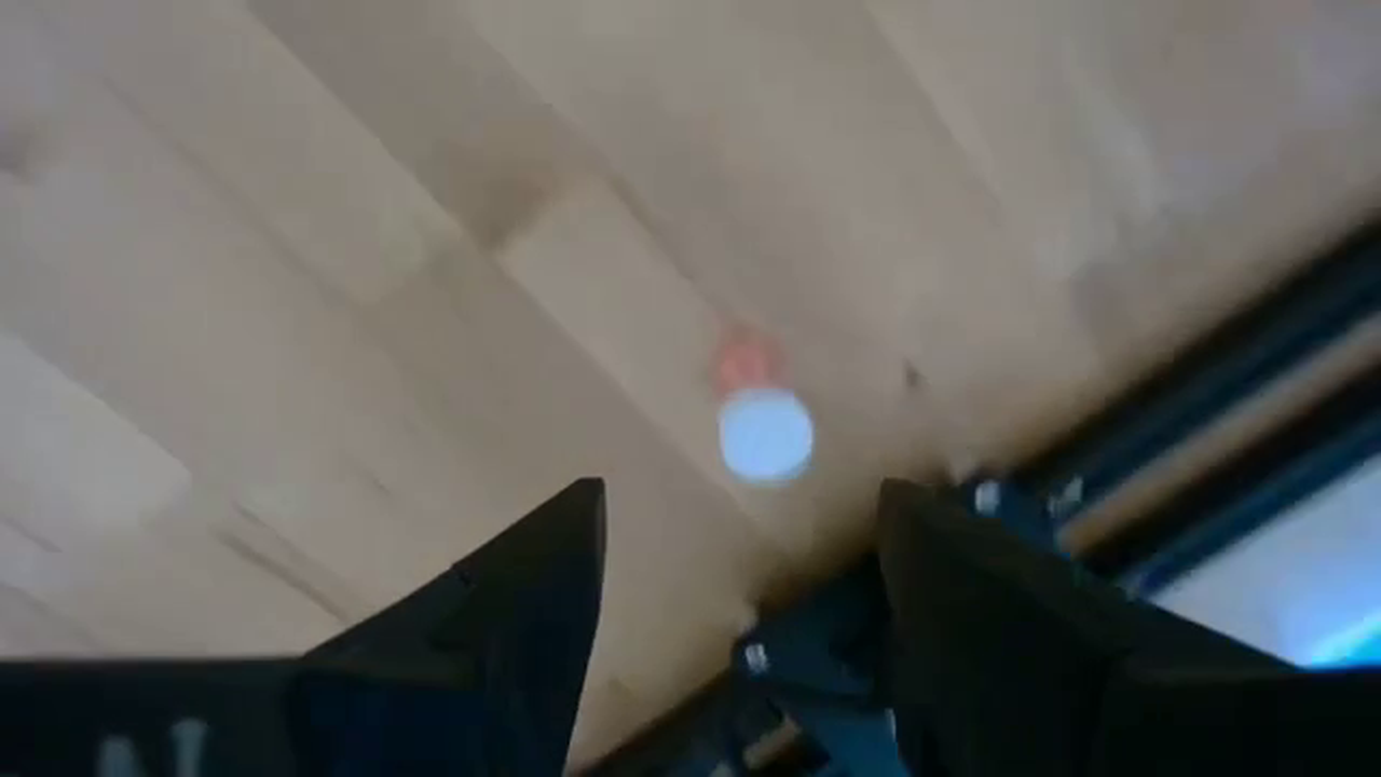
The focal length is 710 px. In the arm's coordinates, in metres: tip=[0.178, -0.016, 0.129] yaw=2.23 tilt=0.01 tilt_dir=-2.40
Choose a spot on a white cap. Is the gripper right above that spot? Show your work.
White cap: pixel (760, 432)
Going straight down, the gripper lands at: (718, 299)
Offset right in the picture ≈ 0.009 m
Offset up in the picture ≈ -0.025 m
Picture right, in the arm's axes = (cos(yaw), sin(yaw)) = (cos(2.23), sin(2.23)) = (-0.612, 0.790)
Picture up, in the arm's axes = (-sin(yaw), cos(yaw)) = (-0.790, -0.612)
Move = offset right × picture right + offset up × picture up = 0.009 × (-0.612, 0.790) + (-0.025) × (-0.790, -0.612) = (0.014, 0.022) m
New position = tip + move = (0.178, -0.016) + (0.014, 0.022) = (0.192, 0.006) m
Distance to move = √(0.014² + 0.022²) = 0.026 m
Lined up (within 0.02 m)? 0.026 ≥ 0.02, so no
